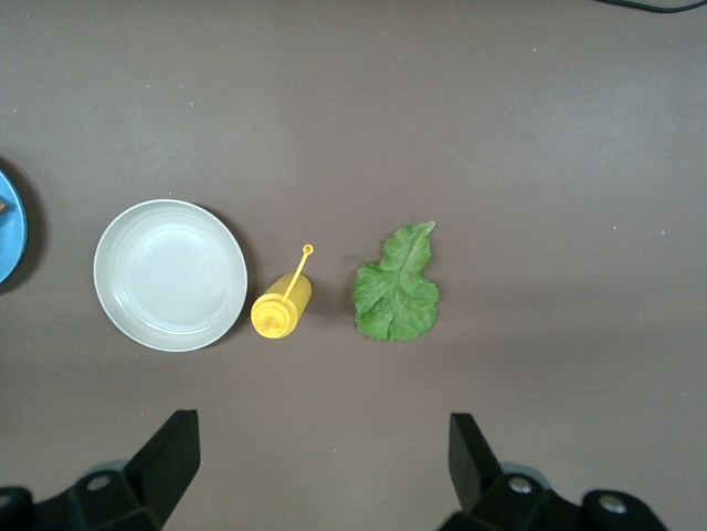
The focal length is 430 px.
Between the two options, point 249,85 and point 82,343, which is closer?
point 249,85

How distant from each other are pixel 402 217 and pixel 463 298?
135mm

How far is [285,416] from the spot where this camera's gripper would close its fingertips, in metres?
0.47

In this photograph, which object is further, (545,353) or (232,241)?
(545,353)

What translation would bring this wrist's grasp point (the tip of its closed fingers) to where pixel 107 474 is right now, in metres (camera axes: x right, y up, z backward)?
(-0.054, 0.006, 0.054)

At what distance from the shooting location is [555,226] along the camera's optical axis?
55.5 cm

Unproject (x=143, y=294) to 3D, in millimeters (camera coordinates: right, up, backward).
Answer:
(-284, -37, -567)

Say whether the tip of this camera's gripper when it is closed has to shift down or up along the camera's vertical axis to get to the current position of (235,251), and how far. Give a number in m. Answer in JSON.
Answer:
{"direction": "up", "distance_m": 0.080}

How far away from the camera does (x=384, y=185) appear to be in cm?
54.9

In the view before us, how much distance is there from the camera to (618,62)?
0.52 metres

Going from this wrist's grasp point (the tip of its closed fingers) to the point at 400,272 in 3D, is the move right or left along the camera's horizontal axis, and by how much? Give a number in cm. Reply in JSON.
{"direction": "right", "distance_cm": 6.7}

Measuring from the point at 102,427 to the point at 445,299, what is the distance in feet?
1.70

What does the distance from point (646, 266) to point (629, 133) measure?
0.572ft

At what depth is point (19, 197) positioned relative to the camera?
0.54 meters

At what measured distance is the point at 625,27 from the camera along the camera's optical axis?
518 mm

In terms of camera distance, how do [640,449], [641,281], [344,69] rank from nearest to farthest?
[344,69], [641,281], [640,449]

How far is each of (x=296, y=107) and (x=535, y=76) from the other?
29.9cm

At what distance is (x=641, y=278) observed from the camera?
56.4cm

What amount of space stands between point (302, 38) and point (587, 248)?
1.483ft

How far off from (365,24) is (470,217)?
27.1cm

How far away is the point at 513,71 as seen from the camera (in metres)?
0.53

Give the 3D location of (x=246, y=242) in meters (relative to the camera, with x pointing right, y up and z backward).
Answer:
(-0.144, 0.032, -0.562)

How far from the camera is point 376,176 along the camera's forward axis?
54.8 cm

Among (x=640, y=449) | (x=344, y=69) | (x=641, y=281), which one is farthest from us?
(x=640, y=449)

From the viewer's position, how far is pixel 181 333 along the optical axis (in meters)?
0.57

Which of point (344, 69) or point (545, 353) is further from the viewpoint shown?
point (545, 353)

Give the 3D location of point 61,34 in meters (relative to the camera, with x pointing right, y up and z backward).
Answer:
(-0.365, 0.287, -0.525)
